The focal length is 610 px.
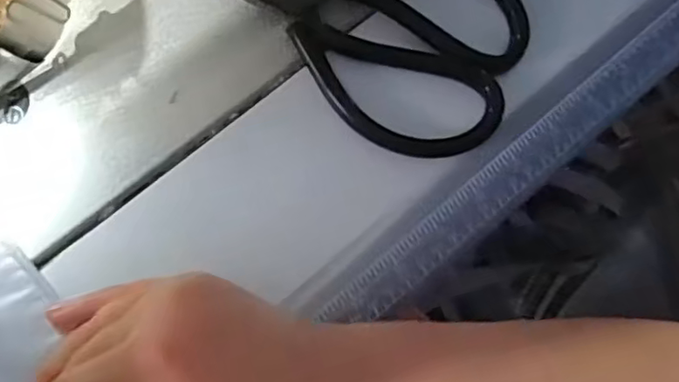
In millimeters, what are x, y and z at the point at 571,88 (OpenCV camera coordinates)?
(109, -50, 311)

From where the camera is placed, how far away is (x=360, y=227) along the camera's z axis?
0.923ft

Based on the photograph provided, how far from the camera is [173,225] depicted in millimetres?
274

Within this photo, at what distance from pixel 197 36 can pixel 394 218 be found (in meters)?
0.13

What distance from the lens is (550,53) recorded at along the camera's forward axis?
30.9 cm

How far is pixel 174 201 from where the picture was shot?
27.5 centimetres

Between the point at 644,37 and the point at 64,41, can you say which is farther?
the point at 644,37

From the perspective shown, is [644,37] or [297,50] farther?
[644,37]

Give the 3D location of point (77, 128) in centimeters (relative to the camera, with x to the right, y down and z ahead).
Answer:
(-12.2, -2.9, 27.0)

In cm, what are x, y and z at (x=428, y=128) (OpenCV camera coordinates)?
(3.9, -2.9, 28.9)

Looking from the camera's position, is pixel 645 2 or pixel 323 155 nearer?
pixel 323 155

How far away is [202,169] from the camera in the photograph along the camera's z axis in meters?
0.28

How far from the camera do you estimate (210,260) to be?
274 mm

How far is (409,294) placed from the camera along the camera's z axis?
29.8 cm

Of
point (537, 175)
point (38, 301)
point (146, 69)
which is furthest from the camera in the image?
point (537, 175)

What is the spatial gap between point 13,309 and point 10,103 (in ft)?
0.31

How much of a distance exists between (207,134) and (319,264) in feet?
0.26

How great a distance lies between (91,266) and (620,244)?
0.55 m

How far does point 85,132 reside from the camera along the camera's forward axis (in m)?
0.27

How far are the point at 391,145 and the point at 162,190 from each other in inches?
4.24

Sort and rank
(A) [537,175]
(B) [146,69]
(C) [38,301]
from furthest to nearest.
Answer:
(A) [537,175], (B) [146,69], (C) [38,301]

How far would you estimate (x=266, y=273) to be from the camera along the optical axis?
0.900ft

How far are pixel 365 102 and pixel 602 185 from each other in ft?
1.45
